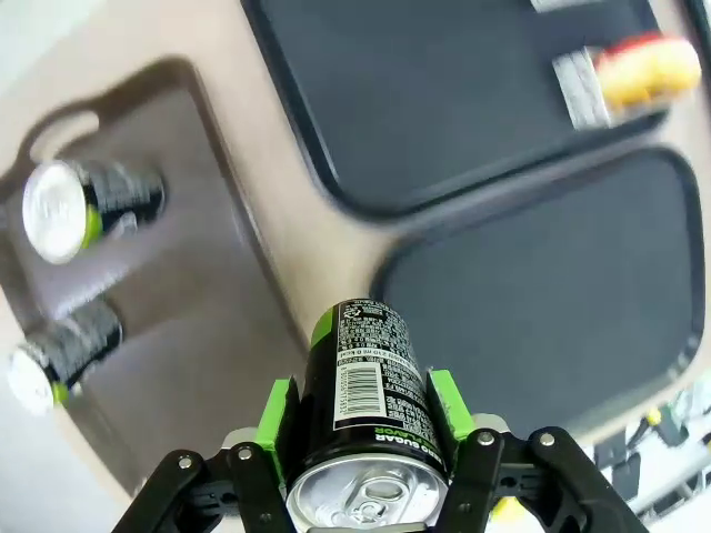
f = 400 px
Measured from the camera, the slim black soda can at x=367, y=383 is 11.9 centimetres away.
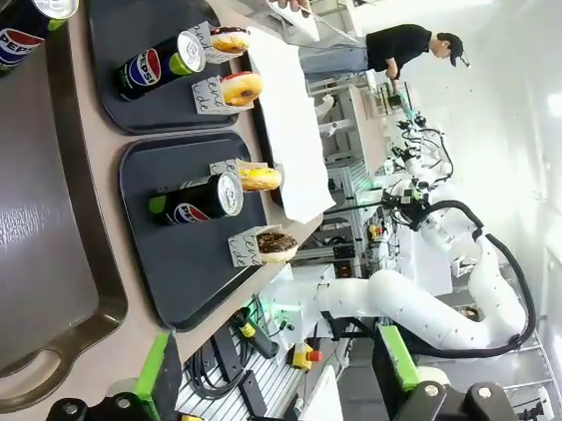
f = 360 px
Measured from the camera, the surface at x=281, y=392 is 101.5 centimetres away.
